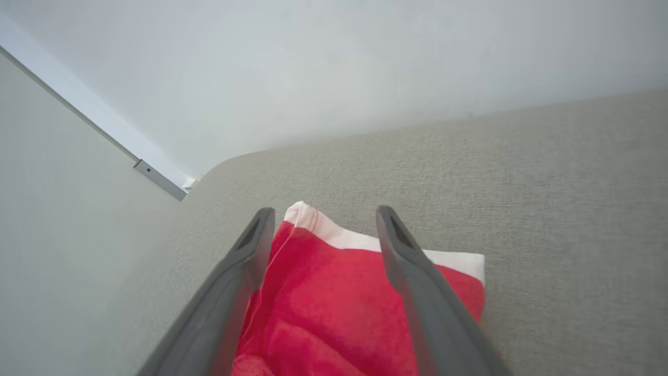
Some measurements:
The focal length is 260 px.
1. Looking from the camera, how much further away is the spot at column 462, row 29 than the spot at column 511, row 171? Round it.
12 centimeters
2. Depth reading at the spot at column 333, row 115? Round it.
54 centimeters
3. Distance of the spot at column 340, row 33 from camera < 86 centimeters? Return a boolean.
true
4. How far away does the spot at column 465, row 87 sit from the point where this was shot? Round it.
40 centimeters
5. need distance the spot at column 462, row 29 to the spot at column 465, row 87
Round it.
8 centimeters
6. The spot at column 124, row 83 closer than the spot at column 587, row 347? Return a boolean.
false
